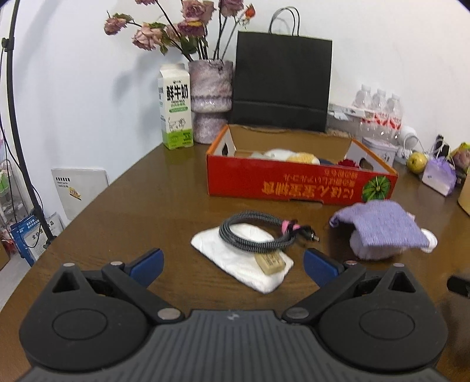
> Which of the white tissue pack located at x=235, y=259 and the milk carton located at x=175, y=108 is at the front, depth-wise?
Of the white tissue pack located at x=235, y=259 and the milk carton located at x=175, y=108, the lower depth value goes to the white tissue pack.
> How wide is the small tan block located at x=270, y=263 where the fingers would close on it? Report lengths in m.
Side to side, the width of the small tan block located at x=270, y=263 is about 0.026 metres.
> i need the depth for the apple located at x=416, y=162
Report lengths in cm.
Along the camera's viewing axis, the apple located at x=416, y=162 is 48.8 centimetres out.
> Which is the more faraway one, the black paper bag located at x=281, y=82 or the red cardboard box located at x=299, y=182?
Depth comparison of the black paper bag located at x=281, y=82 and the red cardboard box located at x=299, y=182: the farther is the black paper bag.
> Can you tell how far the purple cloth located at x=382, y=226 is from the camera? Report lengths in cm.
Seen from the camera, the purple cloth located at x=382, y=226 lies at a depth of 19.8 centimetres.
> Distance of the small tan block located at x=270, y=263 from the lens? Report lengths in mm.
From where the picture was taken, the small tan block located at x=270, y=263 is about 214 millimetres away.
